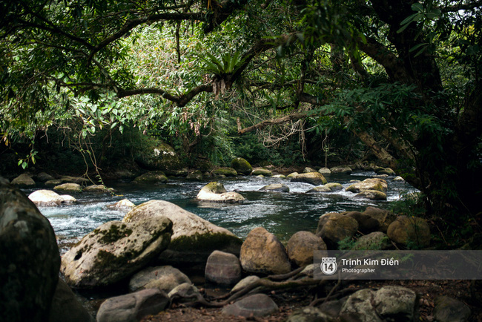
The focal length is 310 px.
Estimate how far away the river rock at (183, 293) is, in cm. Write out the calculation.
Edge pixels: (167, 295), (199, 291)
Real size: about 35.0 cm
Size in the image = sqrt((199 - 167)^2 + (295 - 291)^2) = 32 px
Depth = focal length * real size / size in the image = 310 * 35.0 / 32 = 339.1 cm
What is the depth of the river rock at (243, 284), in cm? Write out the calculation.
Edge pixels: (230, 291), (257, 276)
Real size: about 36.3 cm
Size in the image = sqrt((257 - 230)^2 + (291 - 276)^2) = 31 px
Depth = focal length * real size / size in the image = 310 * 36.3 / 31 = 363.0 cm
